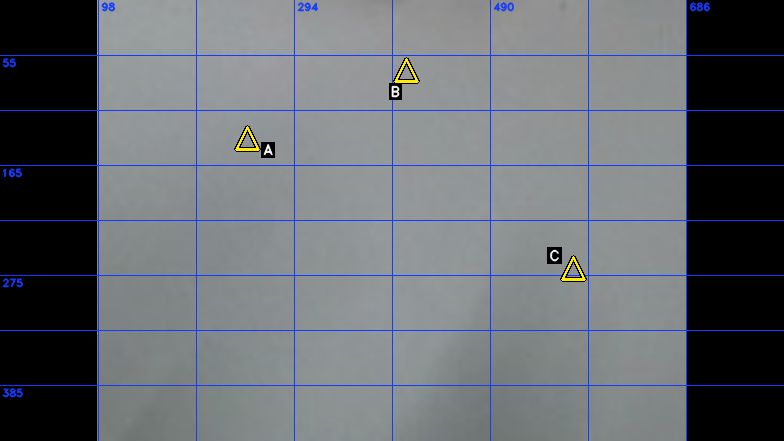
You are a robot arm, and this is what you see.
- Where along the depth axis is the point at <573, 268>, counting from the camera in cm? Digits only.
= 16.3
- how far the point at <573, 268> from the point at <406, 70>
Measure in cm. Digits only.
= 5.6
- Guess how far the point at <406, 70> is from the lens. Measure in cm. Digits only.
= 18.3
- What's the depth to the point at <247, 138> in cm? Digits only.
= 16.4
